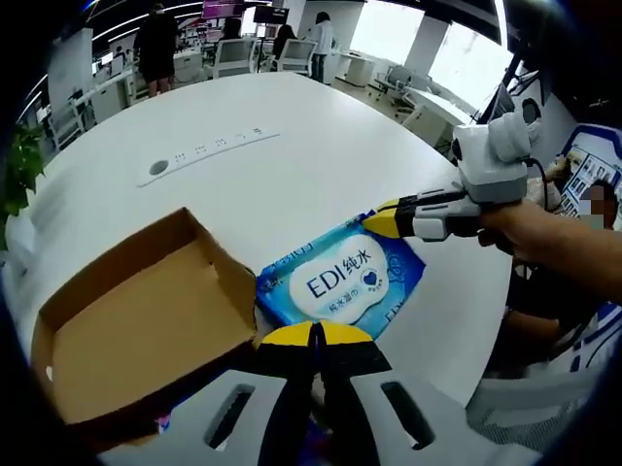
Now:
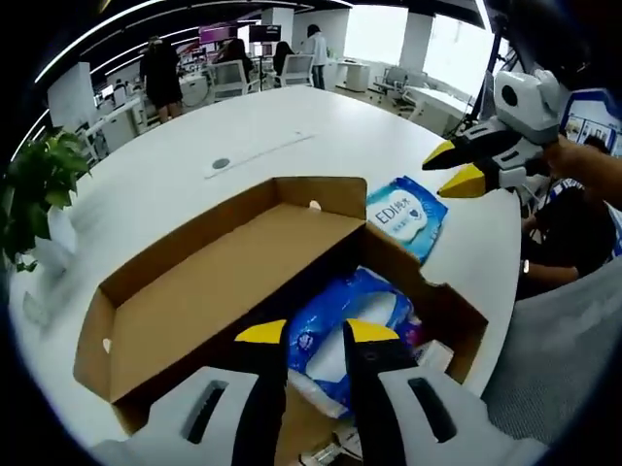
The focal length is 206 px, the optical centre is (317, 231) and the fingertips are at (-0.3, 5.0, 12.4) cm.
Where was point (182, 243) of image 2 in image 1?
[100, 277]
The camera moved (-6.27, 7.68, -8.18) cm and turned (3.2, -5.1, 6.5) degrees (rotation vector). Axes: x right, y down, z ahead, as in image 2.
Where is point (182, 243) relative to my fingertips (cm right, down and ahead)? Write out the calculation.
In image 1: (100, 277)
Lens distortion: too large to triangulate
Estimated depth ~ 21.2 cm
Right of the camera ~ -16.6 cm
Down from the camera ~ 1.4 cm
Offset = (right, down, depth) - fingertips = (-16.6, 1.4, 21.2) - (-0.3, 5.0, 12.4) = (-16.3, -3.6, 8.8) cm
Between the fingers? no
